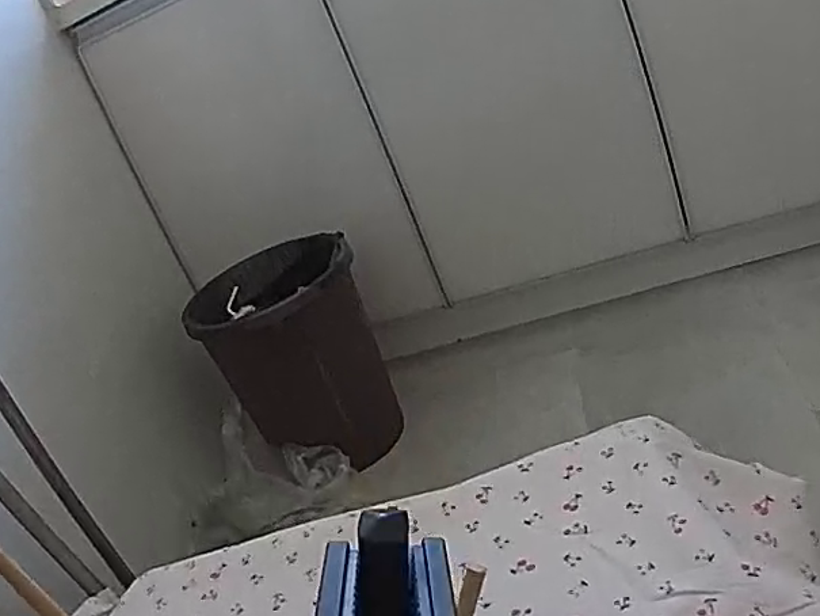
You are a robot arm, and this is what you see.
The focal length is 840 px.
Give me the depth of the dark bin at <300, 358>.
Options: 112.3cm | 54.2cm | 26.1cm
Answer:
112.3cm
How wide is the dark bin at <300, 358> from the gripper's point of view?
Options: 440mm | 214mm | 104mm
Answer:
214mm
